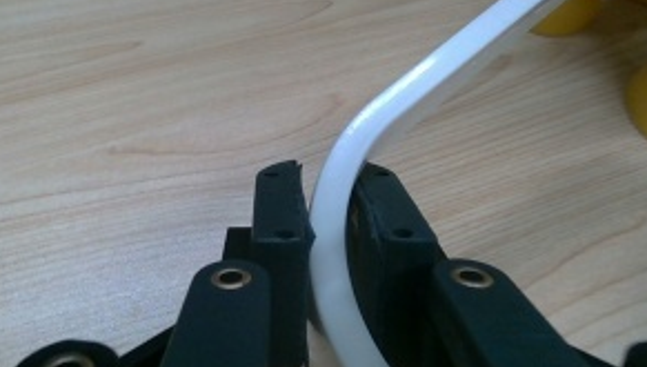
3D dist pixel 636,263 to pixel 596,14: 14.1 centimetres
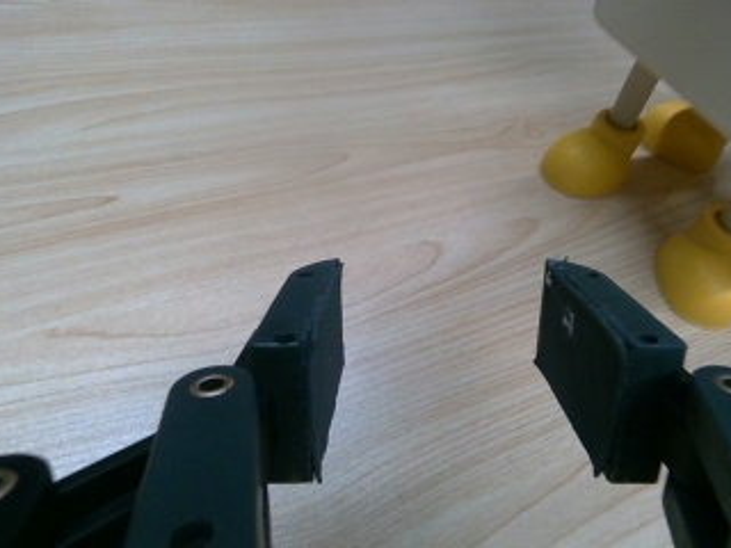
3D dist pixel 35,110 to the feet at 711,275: 29.4 centimetres
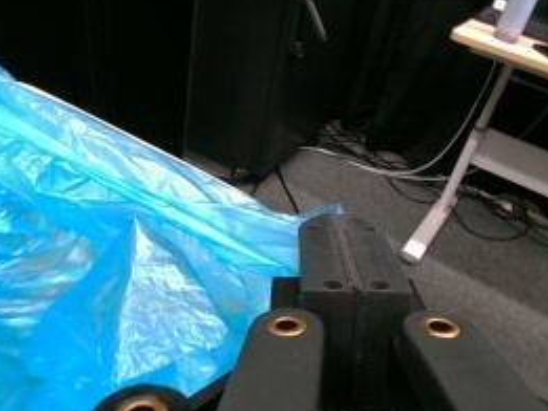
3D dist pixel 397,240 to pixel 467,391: 160.1 centimetres
